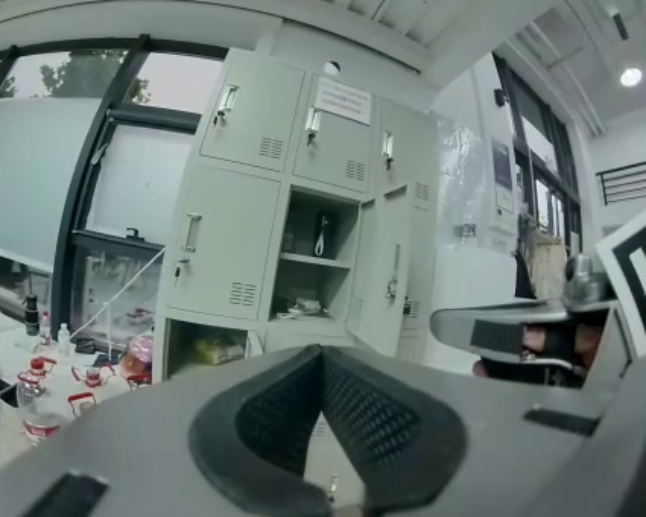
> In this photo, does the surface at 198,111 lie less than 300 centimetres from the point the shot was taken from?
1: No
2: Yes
2
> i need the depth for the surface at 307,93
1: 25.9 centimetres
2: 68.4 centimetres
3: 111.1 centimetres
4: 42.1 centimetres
2
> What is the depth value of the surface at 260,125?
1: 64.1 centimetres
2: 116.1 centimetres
1
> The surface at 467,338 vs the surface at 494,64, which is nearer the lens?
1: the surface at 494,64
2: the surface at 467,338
2
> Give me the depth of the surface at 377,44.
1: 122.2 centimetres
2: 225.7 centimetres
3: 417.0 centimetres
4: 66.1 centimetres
1
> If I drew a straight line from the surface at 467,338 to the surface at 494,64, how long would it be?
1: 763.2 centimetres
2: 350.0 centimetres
2
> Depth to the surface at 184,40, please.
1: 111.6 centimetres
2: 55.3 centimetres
1
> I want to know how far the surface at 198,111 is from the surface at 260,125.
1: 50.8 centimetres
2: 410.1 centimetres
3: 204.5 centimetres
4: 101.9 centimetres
4
